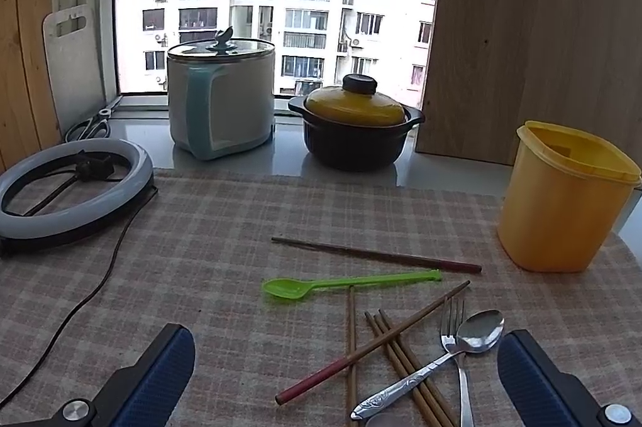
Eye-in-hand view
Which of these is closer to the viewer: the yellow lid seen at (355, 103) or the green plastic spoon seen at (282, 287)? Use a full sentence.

Of the yellow lid seen at (355, 103) and the green plastic spoon seen at (282, 287), the shallower in depth is the green plastic spoon.

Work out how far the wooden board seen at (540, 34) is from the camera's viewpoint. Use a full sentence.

Measured from the camera, the wooden board seen at (540, 34) is 53.3 centimetres away.

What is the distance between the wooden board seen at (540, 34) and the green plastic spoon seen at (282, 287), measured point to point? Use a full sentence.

The wooden board seen at (540, 34) and the green plastic spoon seen at (282, 287) are 57.3 centimetres apart.

